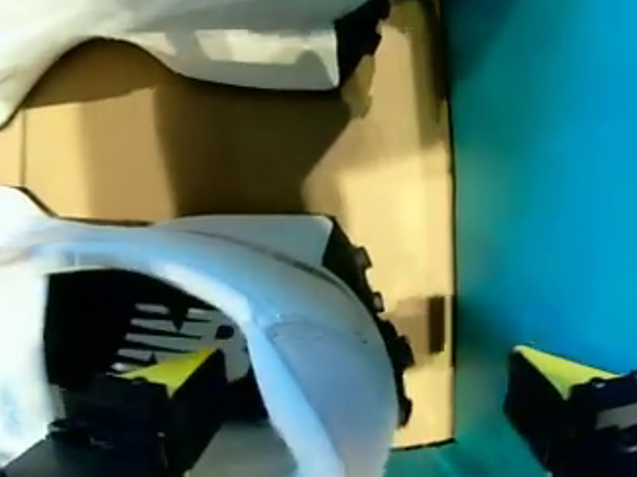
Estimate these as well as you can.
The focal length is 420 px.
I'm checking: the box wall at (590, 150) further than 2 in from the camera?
yes
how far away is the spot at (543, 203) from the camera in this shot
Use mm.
112 mm
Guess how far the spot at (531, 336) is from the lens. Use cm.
12.1 cm
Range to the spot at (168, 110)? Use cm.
17.1 cm
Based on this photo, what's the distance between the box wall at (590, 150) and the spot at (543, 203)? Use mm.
27 mm
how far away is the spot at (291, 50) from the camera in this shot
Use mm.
144 mm
